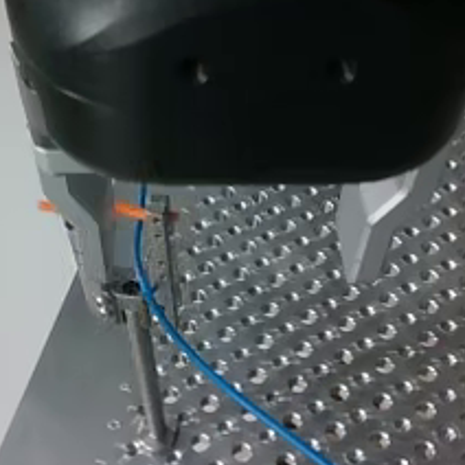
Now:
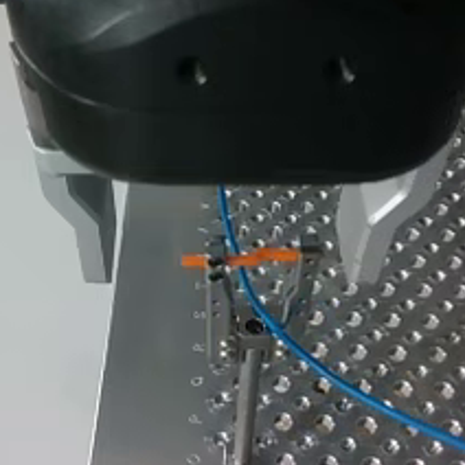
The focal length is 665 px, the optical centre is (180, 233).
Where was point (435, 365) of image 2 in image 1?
[381, 376]
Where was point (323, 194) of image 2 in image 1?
[314, 191]
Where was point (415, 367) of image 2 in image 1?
[360, 375]
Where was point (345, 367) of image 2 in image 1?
[288, 363]
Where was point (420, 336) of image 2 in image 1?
[373, 345]
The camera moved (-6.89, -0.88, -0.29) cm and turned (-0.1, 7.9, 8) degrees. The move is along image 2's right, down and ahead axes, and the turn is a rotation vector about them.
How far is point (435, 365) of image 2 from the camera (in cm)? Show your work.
Match in image 1: (381, 376)
Lens distortion: small
With the camera's turn undone = (381, 376) rotated by (0.1, -7.9, -8) degrees = (302, 348)
Disparity in x = 302 - 435 = -133 px
Pixels from centre = 302 - 180 = 122 px
Depth = (focal length * move right - pixels from centre * move ahead) / disparity = (665 * (-6.89) - 122 * (-0.29)) / (-133) = (-4581.85 - (-35.38)) / (-133) = -4546.47 / (-133) = 34.2 cm
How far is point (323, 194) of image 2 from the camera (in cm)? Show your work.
Match in image 1: (314, 191)
Lens distortion: small
With the camera's turn undone = (314, 191) rotated by (0.1, -7.9, -8) degrees = (214, 179)
Disparity in x = 214 - 323 = -109 px
Pixels from centre = 214 - 180 = 34 px
Depth = (focal length * move right - pixels from centre * move ahead) / disparity = (665 * (-6.89) - 34 * (-0.29)) / (-109) = (-4581.85 - (-9.86)) / (-109) = -4571.99 / (-109) = 41.9 cm
